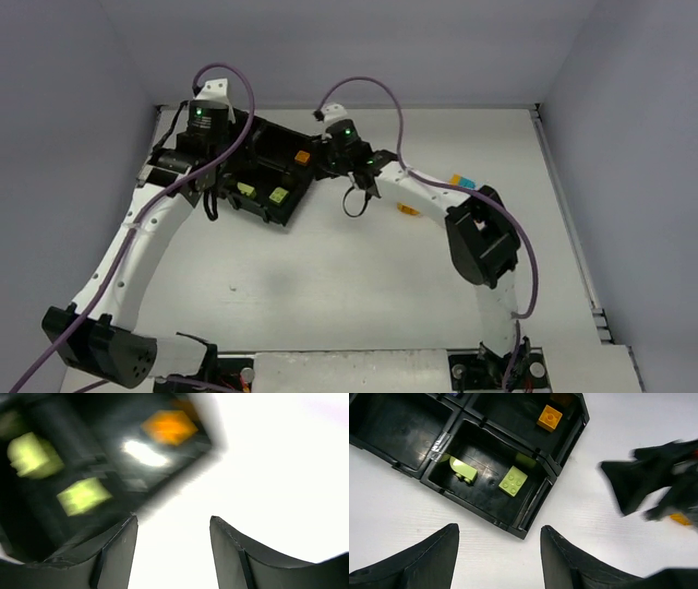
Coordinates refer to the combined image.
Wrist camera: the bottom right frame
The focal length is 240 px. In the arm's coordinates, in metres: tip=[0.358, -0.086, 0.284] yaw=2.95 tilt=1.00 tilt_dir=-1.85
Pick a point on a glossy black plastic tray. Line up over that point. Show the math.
Glossy black plastic tray: at (497, 523)
Going straight down, the gripper lands at: (482, 528)
Error right in the picture ≈ 0.019 m
Error up in the picture ≈ 0.009 m
Picture right, in the arm's axes = (cos(yaw), sin(yaw)) = (cos(2.95), sin(2.95)) = (-0.982, 0.190)
Picture up, in the arm's axes = (-sin(yaw), cos(yaw)) = (-0.190, -0.982)
Move = error right × picture right + error up × picture up = 0.019 × (-0.982, 0.190) + 0.009 × (-0.190, -0.982) = (-0.020, -0.005) m
New position = tip + move = (0.358, -0.086) + (-0.020, -0.005) = (0.338, -0.091) m
Length of the move = √((-0.020)² + (-0.005)²) = 0.021 m
Lined up to begin with (within 0.02 m)? 0.021 ≥ 0.02, so no
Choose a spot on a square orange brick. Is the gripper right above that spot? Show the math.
Square orange brick: at (550, 417)
Going straight down, the gripper lands at: (482, 528)
Error right in the picture ≈ 0.114 m
Error up in the picture ≈ 0.195 m
Picture right, in the arm's axes = (cos(yaw), sin(yaw)) = (cos(2.95), sin(2.95)) = (-0.982, 0.190)
Picture up, in the arm's axes = (-sin(yaw), cos(yaw)) = (-0.190, -0.982)
Move = error right × picture right + error up × picture up = 0.114 × (-0.982, 0.190) + 0.195 × (-0.190, -0.982) = (-0.149, -0.170) m
New position = tip + move = (0.358, -0.086) + (-0.149, -0.170) = (0.209, -0.256) m
Length of the move = √((-0.149)² + (-0.170)²) = 0.226 m
Lined up (within 0.02 m)? 0.226 ≥ 0.02, so no
